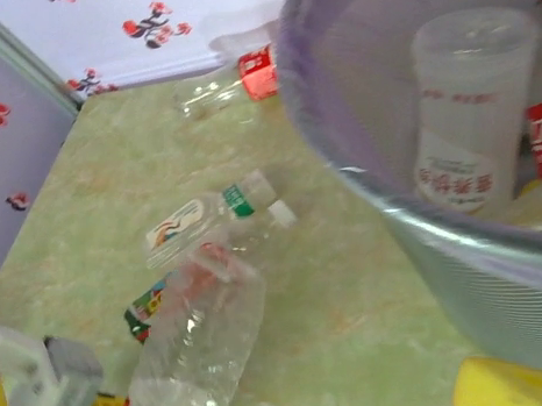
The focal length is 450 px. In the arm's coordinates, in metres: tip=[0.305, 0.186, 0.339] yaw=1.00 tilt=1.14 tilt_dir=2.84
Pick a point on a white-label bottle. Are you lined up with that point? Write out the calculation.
White-label bottle: at (466, 113)
Going straight down, the gripper lands: below the image
Offset right in the image ≈ 0.082 m
Offset up in the image ≈ 0.182 m
Image right, in the arm's axes = (cos(yaw), sin(yaw)) = (cos(1.00), sin(1.00)) = (0.540, 0.841)
Image up, in the arm's axes = (-sin(yaw), cos(yaw)) = (-0.841, 0.540)
Move = offset right · image right + offset up · image up = 0.082 · (0.540, 0.841) + 0.182 · (-0.841, 0.540) = (-0.109, 0.167) m
Target = tip + move = (0.305, 0.186) + (-0.109, 0.167) = (0.196, 0.353) m
Distance to move = √((-0.109)² + 0.167²) = 0.199 m
Lined up (within 0.02 m)? 0.199 ≥ 0.02, so no
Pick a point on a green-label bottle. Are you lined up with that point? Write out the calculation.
Green-label bottle: at (209, 218)
Going straight down, the gripper lands: below the image
Offset right in the image ≈ -0.170 m
Offset up in the image ≈ 0.259 m
Image right, in the arm's axes = (cos(yaw), sin(yaw)) = (cos(1.00), sin(1.00)) = (0.540, 0.841)
Image up, in the arm's axes = (-sin(yaw), cos(yaw)) = (-0.841, 0.540)
Move = offset right · image right + offset up · image up = -0.170 · (0.540, 0.841) + 0.259 · (-0.841, 0.540) = (-0.310, -0.003) m
Target = tip + move = (0.305, 0.186) + (-0.310, -0.003) = (-0.005, 0.183) m
Distance to move = √((-0.310)² + (-0.003)²) = 0.310 m
Lined up (within 0.02 m)? 0.310 ≥ 0.02, so no
